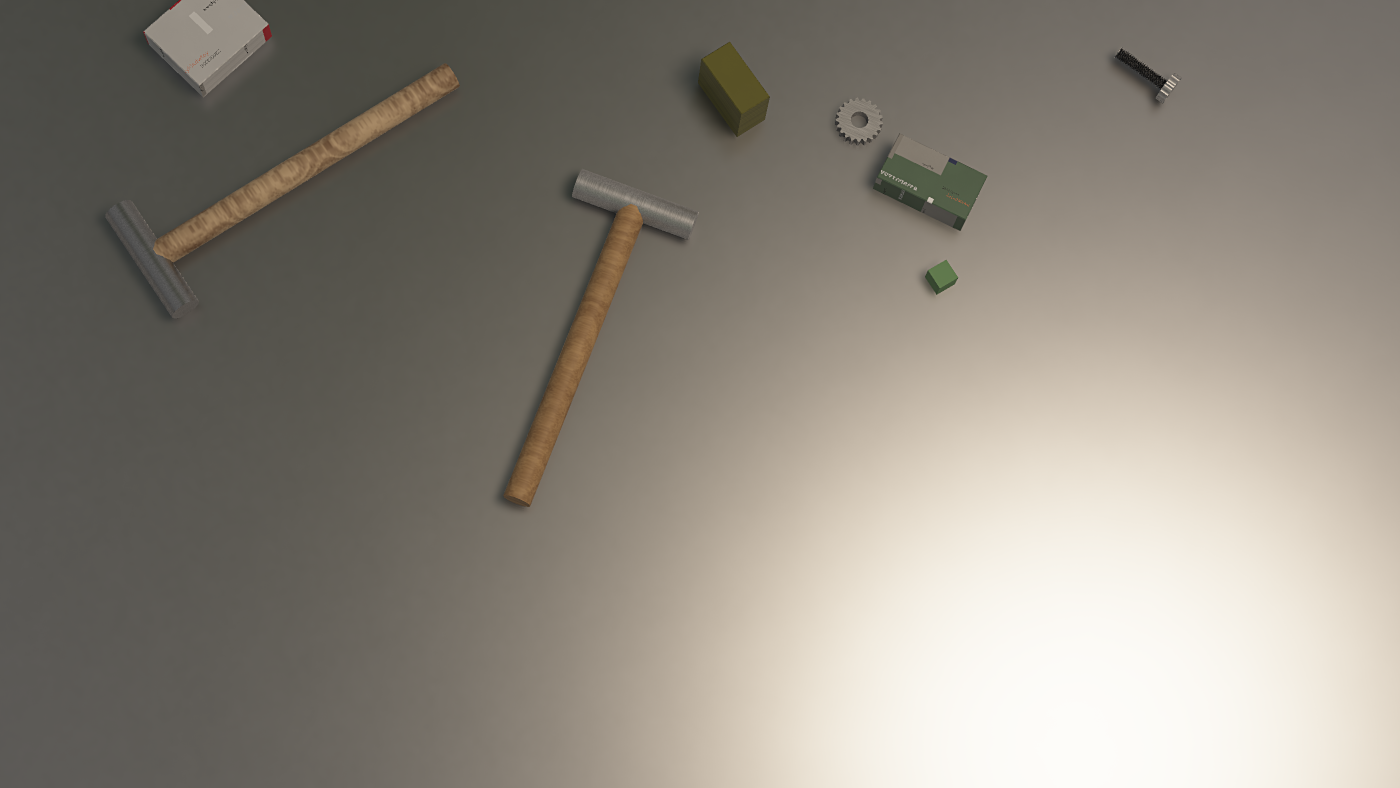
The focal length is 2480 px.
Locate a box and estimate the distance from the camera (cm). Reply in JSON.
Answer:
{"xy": [207, 39], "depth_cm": 220.2}

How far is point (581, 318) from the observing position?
2159 mm

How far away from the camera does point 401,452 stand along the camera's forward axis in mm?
2145

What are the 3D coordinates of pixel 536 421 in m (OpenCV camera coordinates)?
(-0.141, 0.024, 2.136)

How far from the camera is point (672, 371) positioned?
217.7cm

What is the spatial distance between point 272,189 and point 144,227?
11.5 cm

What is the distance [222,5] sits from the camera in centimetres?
221.1

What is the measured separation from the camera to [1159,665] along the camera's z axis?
2.13 meters

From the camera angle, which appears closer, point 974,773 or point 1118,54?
point 974,773

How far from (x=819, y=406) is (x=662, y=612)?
0.752 feet

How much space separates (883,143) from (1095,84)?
0.20 m

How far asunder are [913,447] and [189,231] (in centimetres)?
65.8

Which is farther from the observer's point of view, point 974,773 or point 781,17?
point 781,17

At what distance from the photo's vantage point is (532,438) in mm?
2130

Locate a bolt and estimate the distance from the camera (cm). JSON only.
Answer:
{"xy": [1150, 75], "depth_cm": 225.5}

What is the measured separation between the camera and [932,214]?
7.280 ft

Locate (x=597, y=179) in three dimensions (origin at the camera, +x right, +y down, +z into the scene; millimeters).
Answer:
(-90, -189, 2192)

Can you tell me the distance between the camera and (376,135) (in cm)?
220.2
